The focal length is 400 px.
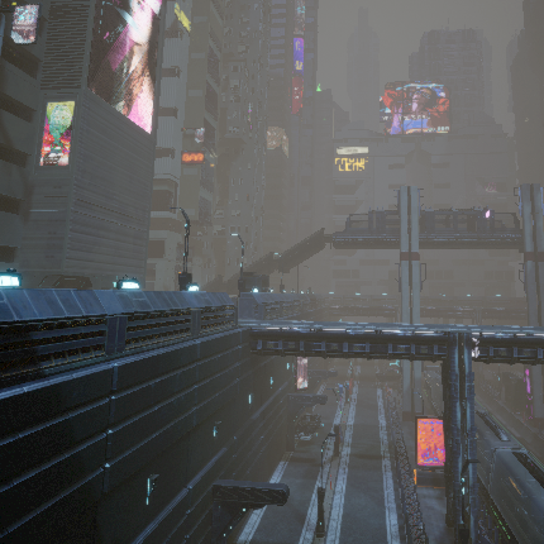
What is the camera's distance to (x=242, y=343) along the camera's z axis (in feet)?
84.1

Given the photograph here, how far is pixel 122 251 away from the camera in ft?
106

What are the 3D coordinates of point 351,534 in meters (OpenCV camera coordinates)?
(4.89, 15.40, 25.23)

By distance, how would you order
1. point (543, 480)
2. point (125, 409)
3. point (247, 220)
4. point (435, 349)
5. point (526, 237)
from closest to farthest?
point (125, 409) → point (543, 480) → point (435, 349) → point (526, 237) → point (247, 220)

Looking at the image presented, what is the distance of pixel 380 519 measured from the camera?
2666 cm

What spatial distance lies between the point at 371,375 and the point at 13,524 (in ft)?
222

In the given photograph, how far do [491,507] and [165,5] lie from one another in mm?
46652

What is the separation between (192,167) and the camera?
2329 inches

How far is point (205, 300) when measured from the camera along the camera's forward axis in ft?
70.0

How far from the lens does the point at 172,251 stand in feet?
190

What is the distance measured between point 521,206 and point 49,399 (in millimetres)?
48944

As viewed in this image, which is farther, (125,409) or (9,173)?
(9,173)

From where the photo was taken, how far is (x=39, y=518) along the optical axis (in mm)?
10604

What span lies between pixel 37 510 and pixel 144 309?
6.49 meters

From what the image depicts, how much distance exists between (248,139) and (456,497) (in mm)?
66806

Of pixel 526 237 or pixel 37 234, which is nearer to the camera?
pixel 37 234

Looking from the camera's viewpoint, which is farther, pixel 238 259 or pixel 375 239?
pixel 238 259

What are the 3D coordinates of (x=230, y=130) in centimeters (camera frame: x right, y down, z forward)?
(-724, -2628, 7379)

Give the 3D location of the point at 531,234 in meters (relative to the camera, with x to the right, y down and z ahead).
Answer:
(29.96, -4.34, 43.01)

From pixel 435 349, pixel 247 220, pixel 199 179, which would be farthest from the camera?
pixel 247 220

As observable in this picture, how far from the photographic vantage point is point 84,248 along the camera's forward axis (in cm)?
2836

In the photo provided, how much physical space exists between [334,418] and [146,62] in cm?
4283

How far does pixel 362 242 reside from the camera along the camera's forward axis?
49.1 metres
